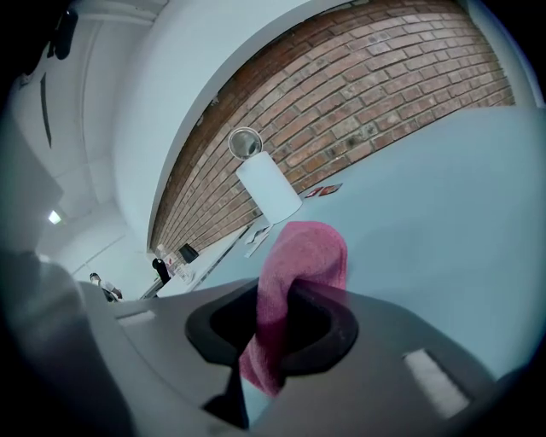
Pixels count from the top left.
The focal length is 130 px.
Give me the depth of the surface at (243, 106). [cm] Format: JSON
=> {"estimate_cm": 50.7}
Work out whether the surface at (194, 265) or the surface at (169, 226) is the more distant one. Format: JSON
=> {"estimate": "surface at (169, 226)"}
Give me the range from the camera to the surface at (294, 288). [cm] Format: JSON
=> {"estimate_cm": 7.9}
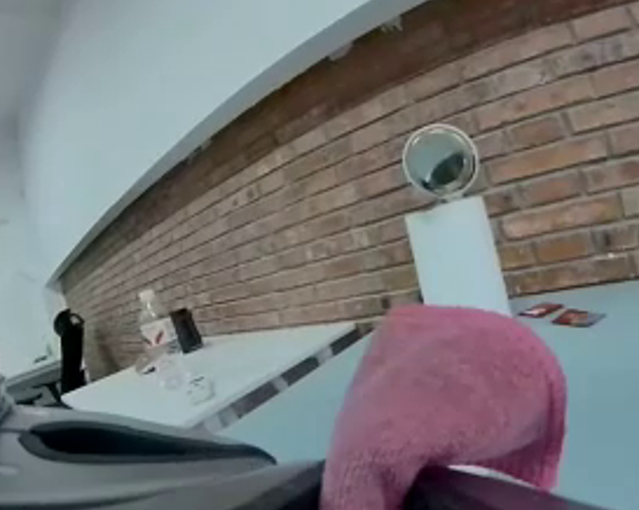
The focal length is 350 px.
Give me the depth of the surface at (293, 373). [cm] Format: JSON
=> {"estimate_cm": 75.5}
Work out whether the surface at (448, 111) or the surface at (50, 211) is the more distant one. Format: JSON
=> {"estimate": "surface at (50, 211)"}
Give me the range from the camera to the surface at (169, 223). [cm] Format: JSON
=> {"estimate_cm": 149.5}
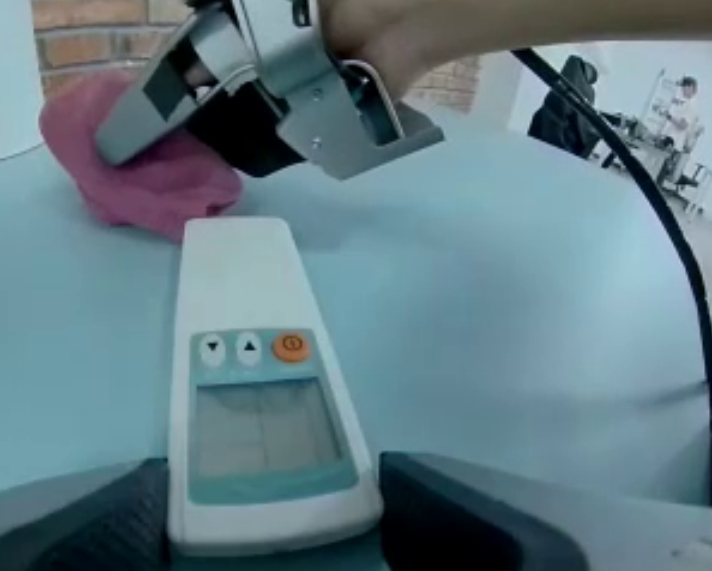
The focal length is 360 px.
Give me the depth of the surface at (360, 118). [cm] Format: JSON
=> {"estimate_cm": 15.3}
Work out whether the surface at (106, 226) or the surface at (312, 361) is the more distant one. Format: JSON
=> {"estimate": "surface at (106, 226)"}
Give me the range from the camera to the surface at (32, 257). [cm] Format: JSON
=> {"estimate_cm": 14.6}
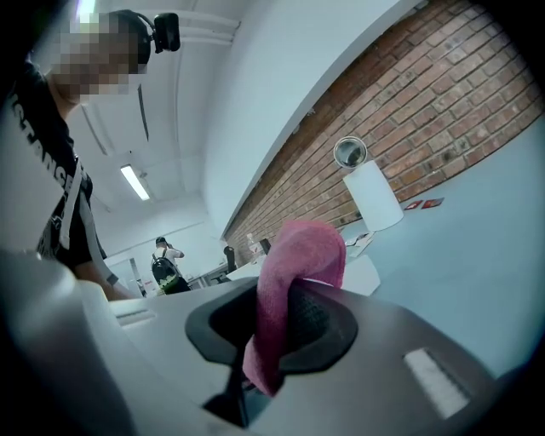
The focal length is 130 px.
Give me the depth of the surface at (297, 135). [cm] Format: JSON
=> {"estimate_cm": 77.1}
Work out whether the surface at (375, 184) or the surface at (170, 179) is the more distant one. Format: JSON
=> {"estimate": "surface at (170, 179)"}
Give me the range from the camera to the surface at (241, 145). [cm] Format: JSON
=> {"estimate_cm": 108.5}
